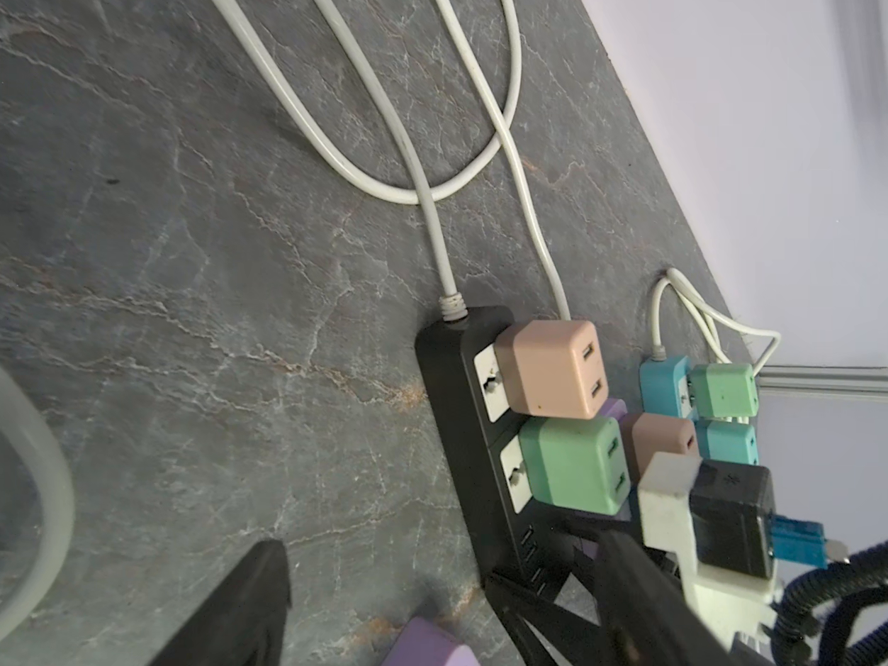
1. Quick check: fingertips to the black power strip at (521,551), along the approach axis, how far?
0.107 metres
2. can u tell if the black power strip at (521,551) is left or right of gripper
Right
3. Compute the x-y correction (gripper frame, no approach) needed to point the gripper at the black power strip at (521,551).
Right: 0.048 metres, down: 0.138 metres
